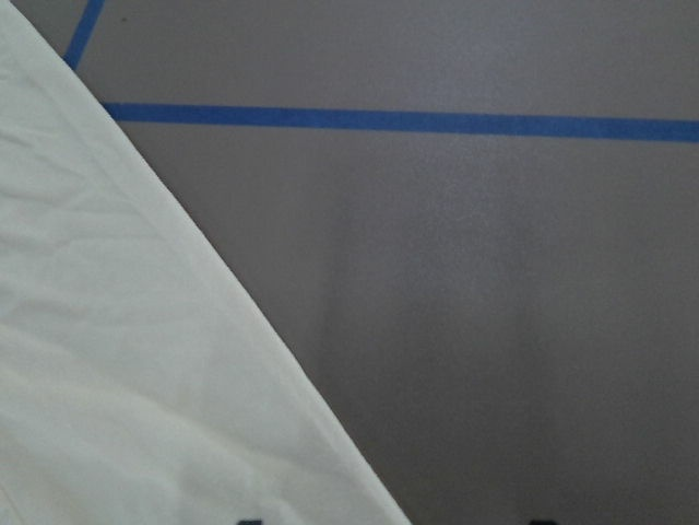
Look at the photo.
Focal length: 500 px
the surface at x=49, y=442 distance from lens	18.3 cm
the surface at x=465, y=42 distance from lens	22.7 cm
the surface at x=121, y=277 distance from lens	20.4 cm
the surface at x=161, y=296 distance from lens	19.8 cm
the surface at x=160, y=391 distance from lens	18.5 cm
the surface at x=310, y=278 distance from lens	19.4 cm
